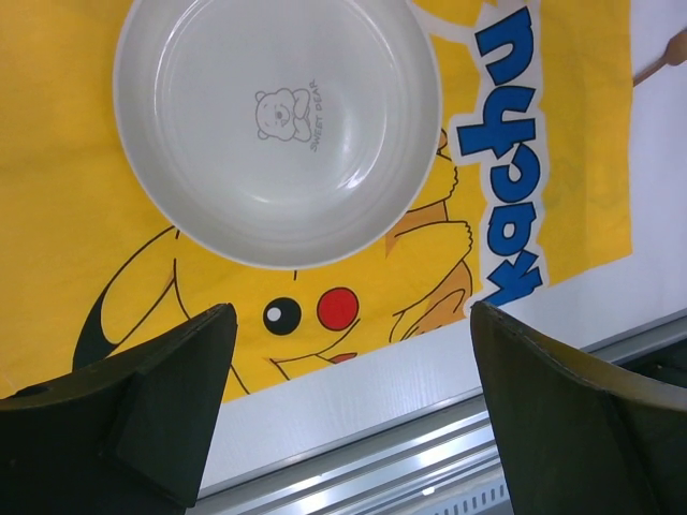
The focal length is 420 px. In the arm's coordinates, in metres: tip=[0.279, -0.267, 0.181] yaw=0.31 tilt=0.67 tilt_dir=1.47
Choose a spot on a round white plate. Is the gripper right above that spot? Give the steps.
Round white plate: at (280, 120)
Going straight down, the gripper lands at: (285, 231)
Error right in the image ≈ 0.000 m
Error up in the image ≈ 0.073 m
Image right, in the arm's axes = (cos(yaw), sin(yaw)) = (cos(0.31), sin(0.31)) = (0.952, 0.305)
Image up, in the arm's axes = (-sin(yaw), cos(yaw)) = (-0.305, 0.952)
Move = error right · image right + error up · image up = 0.000 · (0.952, 0.305) + 0.073 · (-0.305, 0.952) = (-0.022, 0.069) m
New position = tip + move = (0.279, -0.267) + (-0.022, 0.069) = (0.257, -0.198) m
Distance to move = √((-0.022)² + 0.069²) = 0.072 m
Lined up (within 0.02 m)? 0.072 ≥ 0.02, so no
